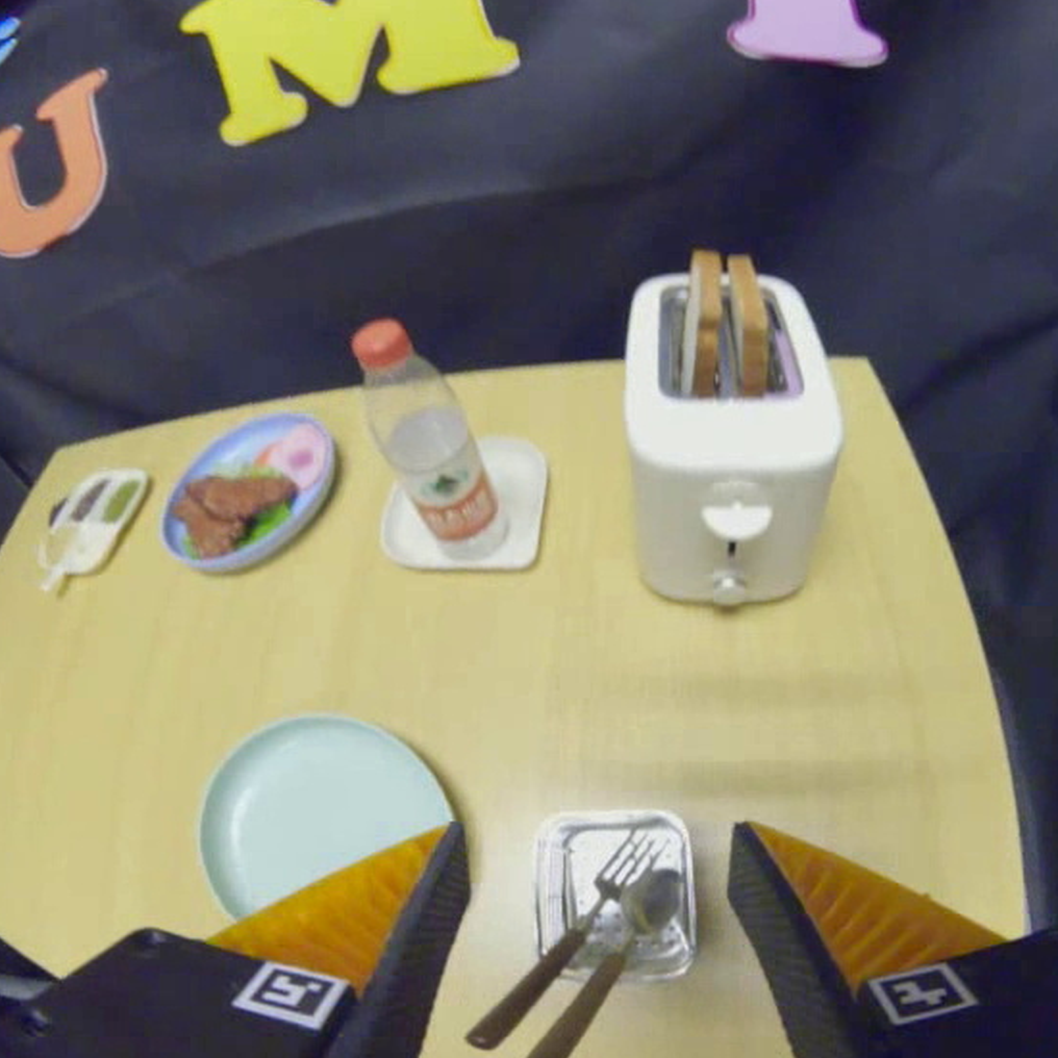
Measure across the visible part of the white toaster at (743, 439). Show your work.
Real size ≈ 11.4 cm
Edge pixels: (628, 439), (841, 439)
Size in the image = 841 − 628 = 213 px
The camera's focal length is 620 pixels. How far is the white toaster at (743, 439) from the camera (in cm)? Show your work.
Distance from the camera = focal length × real size ÷ size in the image = 620 × 11.4 ÷ 213 = 33.2 cm
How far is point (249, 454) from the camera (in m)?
0.575
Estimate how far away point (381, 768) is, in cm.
37.2
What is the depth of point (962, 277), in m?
0.563
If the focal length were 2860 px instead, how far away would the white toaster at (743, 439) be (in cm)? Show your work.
Distance from the camera = focal length × real size ÷ size in the image = 2860 × 11.4 ÷ 213 = 153.1 cm
